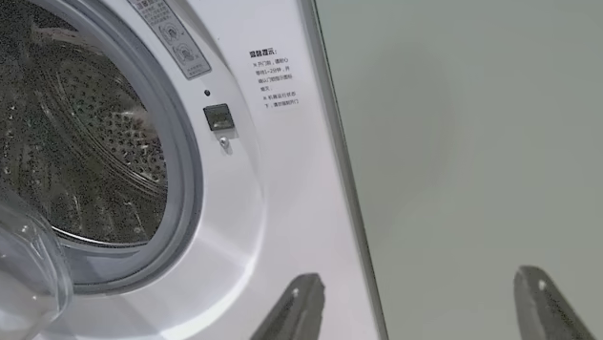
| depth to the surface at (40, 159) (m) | 0.792 |
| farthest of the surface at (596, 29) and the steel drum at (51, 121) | steel drum at (51, 121) |
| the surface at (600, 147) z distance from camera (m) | 0.376 |
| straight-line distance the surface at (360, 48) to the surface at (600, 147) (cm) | 23.0 |
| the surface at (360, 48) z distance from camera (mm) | 389 |
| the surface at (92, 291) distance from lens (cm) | 59.1 |
